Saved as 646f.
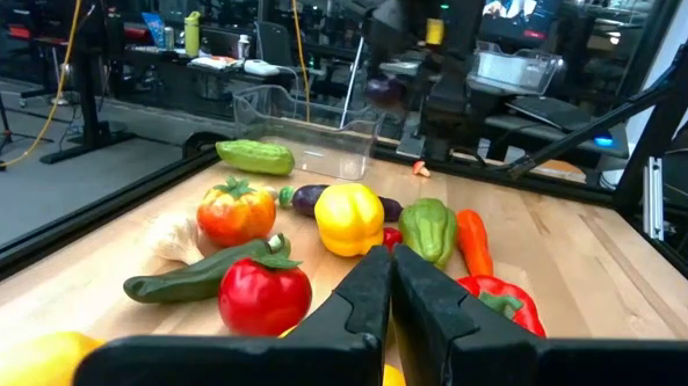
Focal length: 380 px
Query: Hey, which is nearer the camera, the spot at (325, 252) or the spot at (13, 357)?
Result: The spot at (13, 357).
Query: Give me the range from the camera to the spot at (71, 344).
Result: 23.0 centimeters.
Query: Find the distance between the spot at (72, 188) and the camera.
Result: 223.8 centimeters.
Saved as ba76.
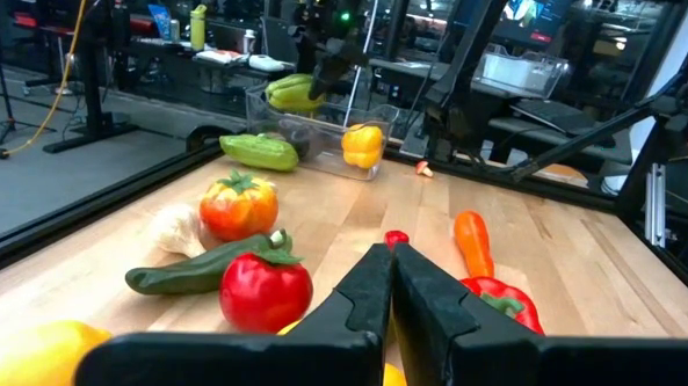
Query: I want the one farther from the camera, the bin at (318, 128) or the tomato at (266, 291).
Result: The bin.
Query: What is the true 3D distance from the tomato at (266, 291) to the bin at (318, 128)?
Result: 38.7 centimeters.
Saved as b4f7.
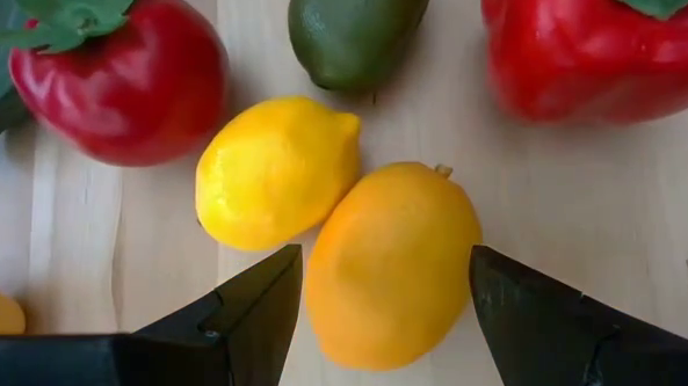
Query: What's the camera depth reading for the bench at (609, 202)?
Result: 15.6 centimeters.
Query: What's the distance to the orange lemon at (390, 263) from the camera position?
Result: 11.3 centimeters.
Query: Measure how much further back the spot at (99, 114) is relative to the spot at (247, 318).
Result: 6.6 centimeters.
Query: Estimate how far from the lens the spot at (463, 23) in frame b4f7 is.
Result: 17.4 centimeters.
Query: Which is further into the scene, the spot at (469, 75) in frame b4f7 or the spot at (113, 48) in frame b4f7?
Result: The spot at (469, 75) in frame b4f7.
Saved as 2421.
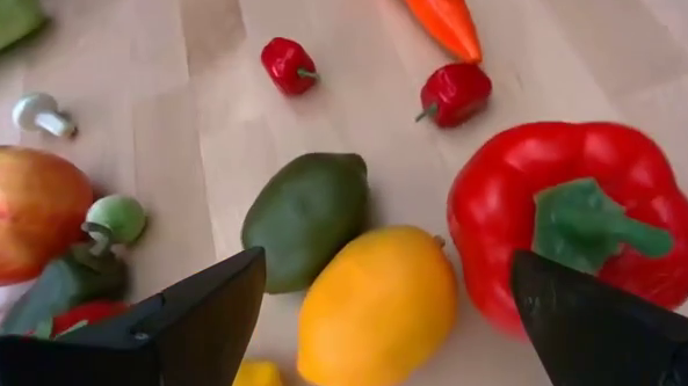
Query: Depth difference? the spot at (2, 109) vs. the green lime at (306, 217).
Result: 15.1 centimeters.
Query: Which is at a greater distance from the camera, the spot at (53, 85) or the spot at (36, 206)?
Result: The spot at (53, 85).
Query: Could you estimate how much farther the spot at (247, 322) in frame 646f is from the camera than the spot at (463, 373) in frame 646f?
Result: 23.3 centimeters.
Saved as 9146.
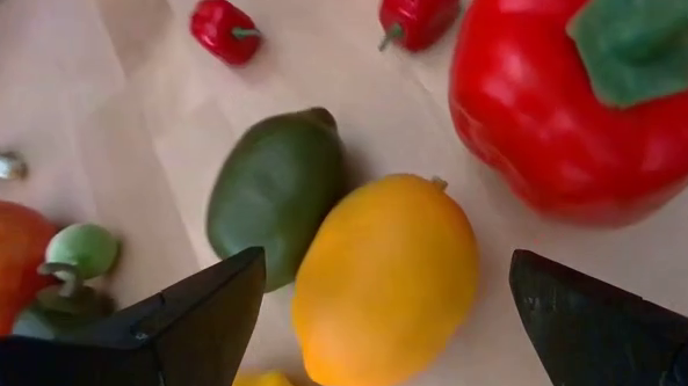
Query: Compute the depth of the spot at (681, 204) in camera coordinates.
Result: 13.2 centimeters.
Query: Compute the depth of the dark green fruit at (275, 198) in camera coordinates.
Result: 13.9 centimeters.
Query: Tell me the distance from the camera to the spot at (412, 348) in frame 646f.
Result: 7.7 centimeters.
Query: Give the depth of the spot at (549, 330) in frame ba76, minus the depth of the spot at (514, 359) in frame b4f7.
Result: 28.3 centimeters.
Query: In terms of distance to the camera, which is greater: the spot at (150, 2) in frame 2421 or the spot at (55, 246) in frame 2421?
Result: The spot at (150, 2) in frame 2421.
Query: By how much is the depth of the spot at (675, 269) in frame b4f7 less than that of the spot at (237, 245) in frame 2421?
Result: 7.2 centimeters.
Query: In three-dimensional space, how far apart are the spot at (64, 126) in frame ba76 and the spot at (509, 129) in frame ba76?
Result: 322.5 centimeters.
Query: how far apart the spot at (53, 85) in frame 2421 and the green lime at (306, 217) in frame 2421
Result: 28.6 centimeters.
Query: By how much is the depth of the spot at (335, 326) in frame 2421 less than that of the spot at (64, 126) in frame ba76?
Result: 277.4 centimeters.
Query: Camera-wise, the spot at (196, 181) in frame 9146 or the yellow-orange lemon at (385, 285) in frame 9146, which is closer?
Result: The yellow-orange lemon at (385, 285) in frame 9146.
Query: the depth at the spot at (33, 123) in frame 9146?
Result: 27.8 centimeters.
